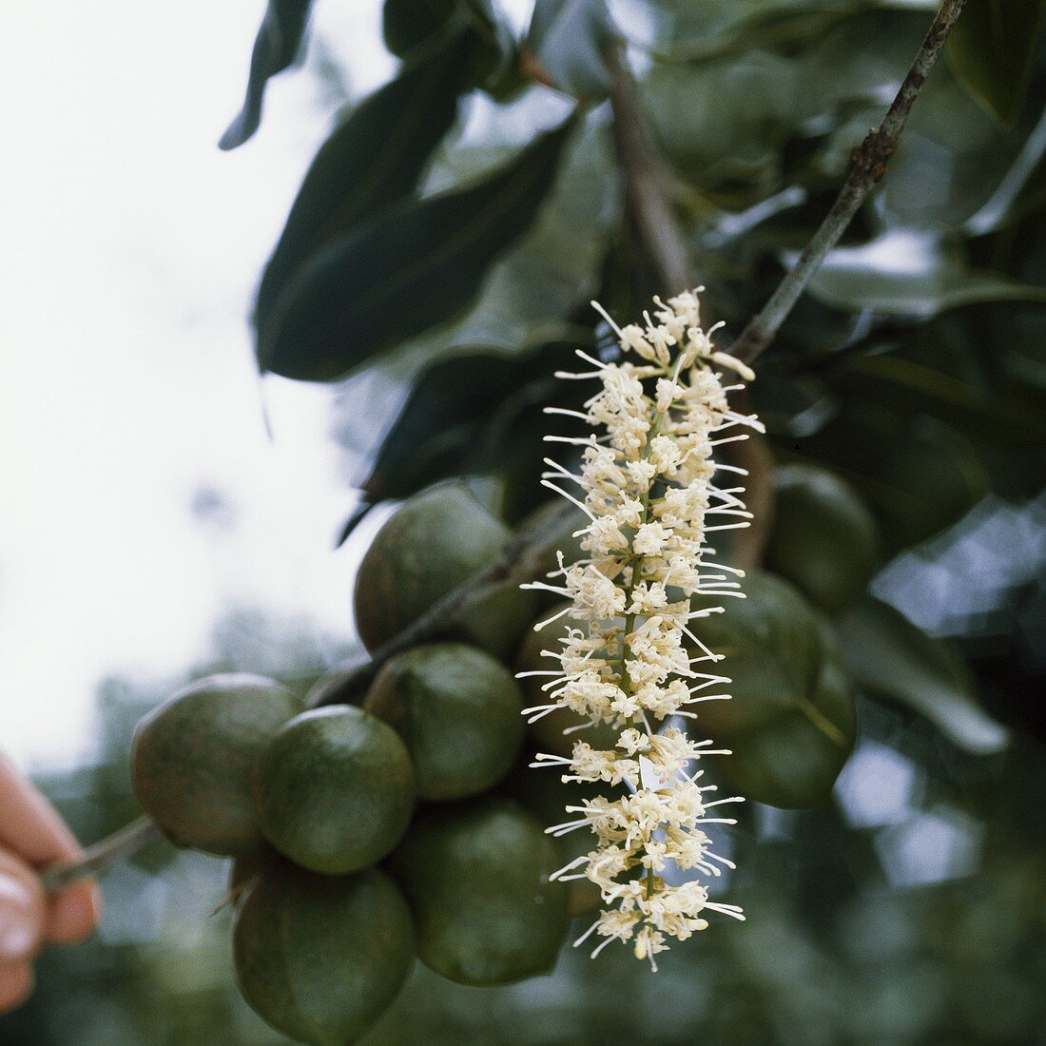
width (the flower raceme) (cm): 3.3
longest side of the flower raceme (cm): 12.5
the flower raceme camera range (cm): 32.0
